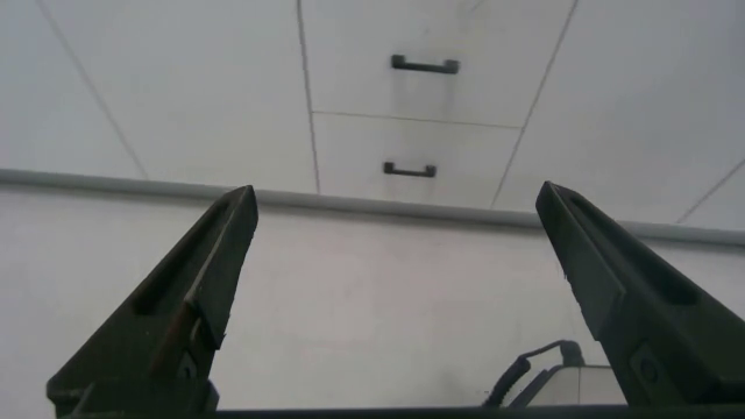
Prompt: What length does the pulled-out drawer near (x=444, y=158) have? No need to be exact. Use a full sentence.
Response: Measured along its longest side, the pulled-out drawer near (x=444, y=158) is about 359 millimetres.

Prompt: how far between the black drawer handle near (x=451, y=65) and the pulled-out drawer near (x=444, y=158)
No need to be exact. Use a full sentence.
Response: The distance separating the black drawer handle near (x=451, y=65) and the pulled-out drawer near (x=444, y=158) is roughly 193 millimetres.

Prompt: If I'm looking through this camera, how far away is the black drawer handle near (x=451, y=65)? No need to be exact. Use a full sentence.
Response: The camera depth at the black drawer handle near (x=451, y=65) is 572 millimetres.

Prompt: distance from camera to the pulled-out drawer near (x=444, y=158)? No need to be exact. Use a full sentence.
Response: The z-distance from the camera to the pulled-out drawer near (x=444, y=158) is 725 millimetres.

